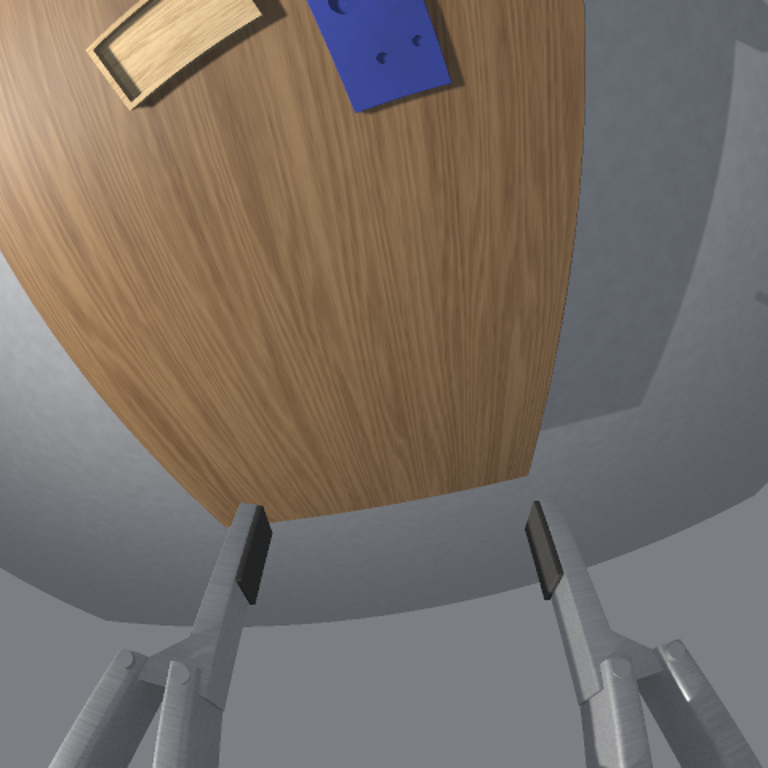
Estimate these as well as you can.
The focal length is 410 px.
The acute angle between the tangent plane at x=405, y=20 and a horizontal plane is 0 deg.
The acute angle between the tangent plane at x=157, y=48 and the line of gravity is 90 deg.
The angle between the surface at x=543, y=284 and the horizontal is 0 deg.
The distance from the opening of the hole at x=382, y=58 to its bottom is 0.2 in.
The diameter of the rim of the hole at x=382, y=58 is 0.4 in.
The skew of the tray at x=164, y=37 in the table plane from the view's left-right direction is 26 deg.
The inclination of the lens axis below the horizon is 44 deg.
